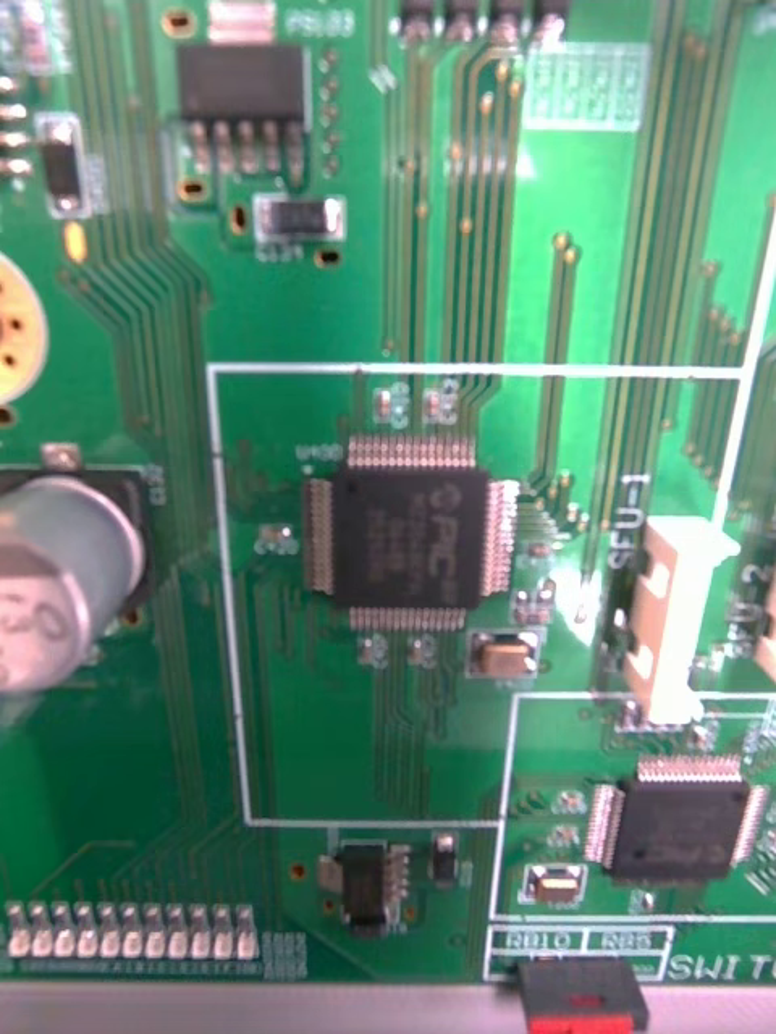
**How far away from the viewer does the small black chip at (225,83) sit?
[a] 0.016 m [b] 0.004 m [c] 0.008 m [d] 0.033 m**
d

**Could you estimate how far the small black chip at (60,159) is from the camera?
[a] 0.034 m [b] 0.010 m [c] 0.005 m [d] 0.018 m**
a

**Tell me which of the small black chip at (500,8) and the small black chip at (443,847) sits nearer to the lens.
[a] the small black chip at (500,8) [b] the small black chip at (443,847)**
a

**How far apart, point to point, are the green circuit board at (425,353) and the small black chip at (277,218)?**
0.011 m

